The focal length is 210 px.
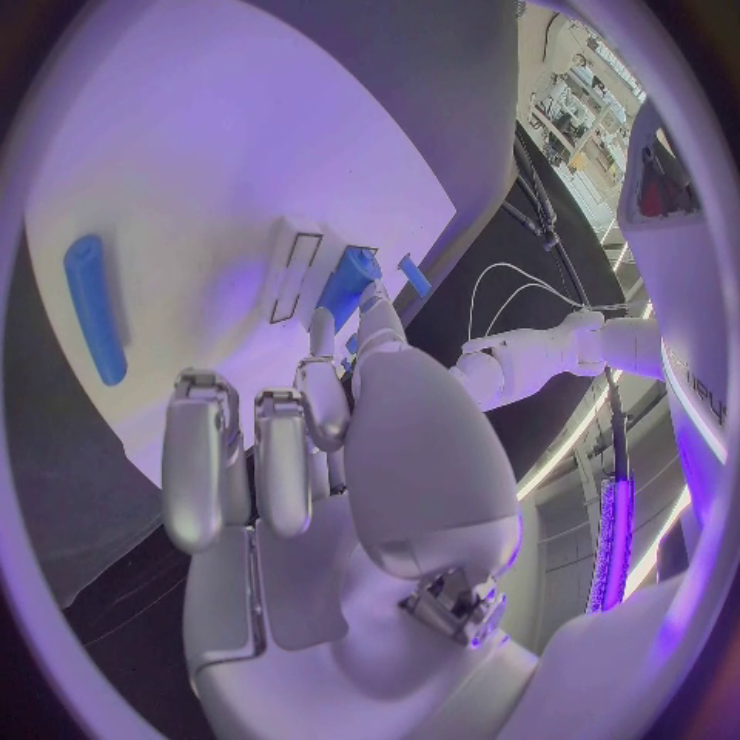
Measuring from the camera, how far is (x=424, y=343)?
788mm

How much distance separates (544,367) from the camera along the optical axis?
1.004 feet

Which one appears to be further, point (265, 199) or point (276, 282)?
point (276, 282)

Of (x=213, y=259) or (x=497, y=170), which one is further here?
(x=497, y=170)

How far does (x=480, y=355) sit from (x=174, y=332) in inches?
15.20

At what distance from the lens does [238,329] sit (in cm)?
12.2

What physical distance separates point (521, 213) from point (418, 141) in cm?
65.7

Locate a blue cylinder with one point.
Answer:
[94, 309]

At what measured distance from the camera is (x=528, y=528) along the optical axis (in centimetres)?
171.3

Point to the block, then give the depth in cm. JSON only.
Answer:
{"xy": [349, 284], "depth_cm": 12.4}

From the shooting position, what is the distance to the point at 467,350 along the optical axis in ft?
1.151

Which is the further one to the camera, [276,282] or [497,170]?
[497,170]

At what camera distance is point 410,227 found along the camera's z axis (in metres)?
0.200

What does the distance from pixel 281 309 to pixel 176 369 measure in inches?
2.85

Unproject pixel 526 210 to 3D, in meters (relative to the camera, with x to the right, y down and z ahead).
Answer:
(0.543, -0.422, 0.486)

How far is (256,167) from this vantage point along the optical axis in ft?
0.205

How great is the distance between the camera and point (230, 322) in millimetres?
112

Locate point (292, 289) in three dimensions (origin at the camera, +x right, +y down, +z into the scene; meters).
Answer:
(-0.042, -0.039, 0.118)

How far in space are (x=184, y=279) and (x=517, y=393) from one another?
442 millimetres
